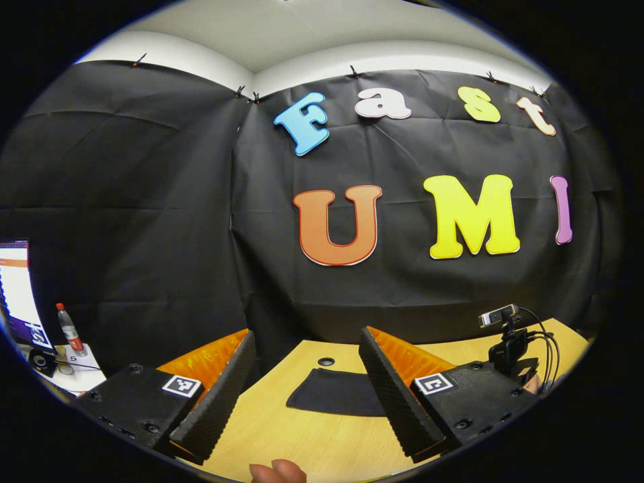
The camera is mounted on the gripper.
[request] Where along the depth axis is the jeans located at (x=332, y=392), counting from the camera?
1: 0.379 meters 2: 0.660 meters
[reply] 1
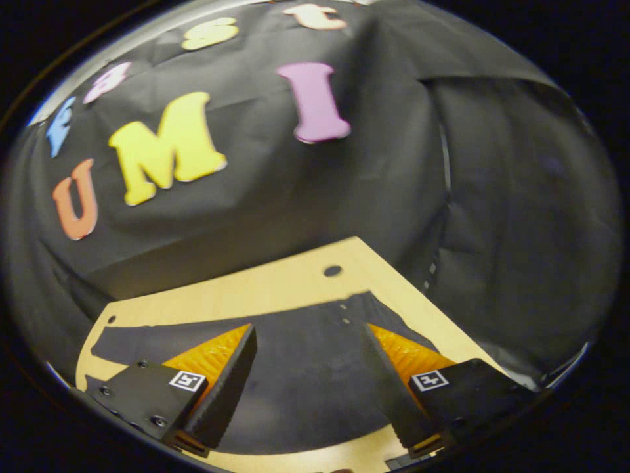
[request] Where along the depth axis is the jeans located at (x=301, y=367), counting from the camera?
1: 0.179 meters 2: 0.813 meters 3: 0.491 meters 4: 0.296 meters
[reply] 4
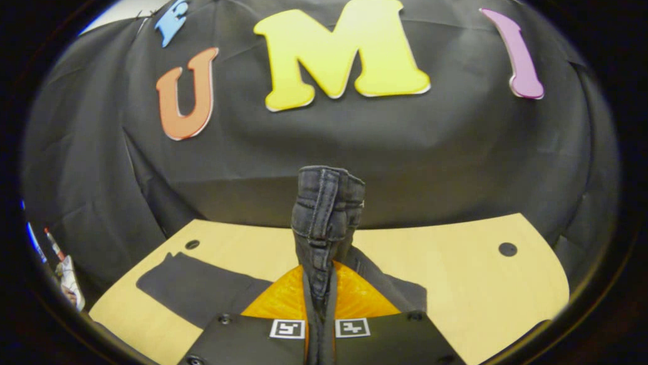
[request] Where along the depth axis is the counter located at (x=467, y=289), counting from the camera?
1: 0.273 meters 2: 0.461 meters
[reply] 1
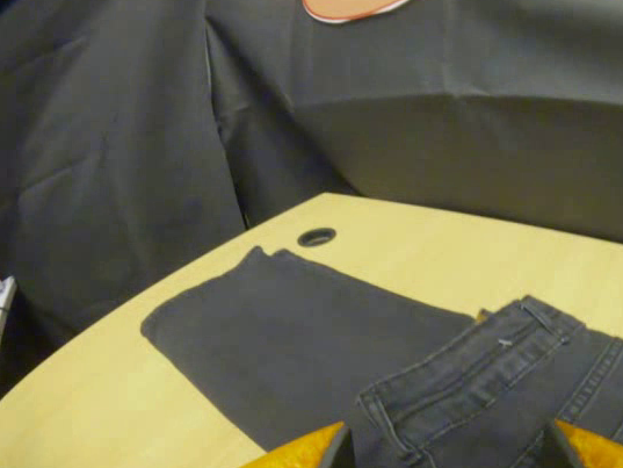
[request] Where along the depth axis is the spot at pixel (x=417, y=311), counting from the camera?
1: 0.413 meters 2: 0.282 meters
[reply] 2
